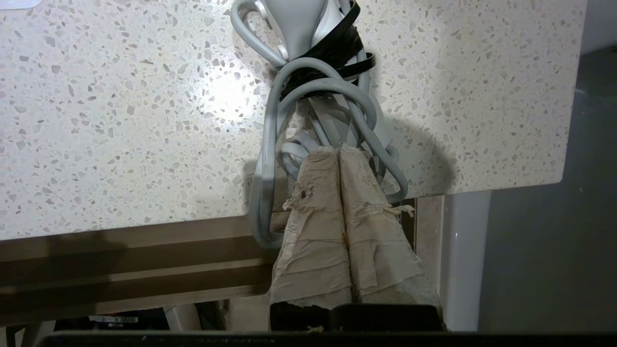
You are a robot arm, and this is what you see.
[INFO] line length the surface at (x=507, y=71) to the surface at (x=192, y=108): 7.8 inches
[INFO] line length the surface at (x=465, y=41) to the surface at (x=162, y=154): 7.7 inches
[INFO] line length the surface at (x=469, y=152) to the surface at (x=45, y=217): 10.4 inches
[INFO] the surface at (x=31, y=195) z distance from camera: 6.8 inches
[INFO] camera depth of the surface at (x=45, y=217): 7.0 inches
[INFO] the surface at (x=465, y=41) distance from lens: 7.5 inches
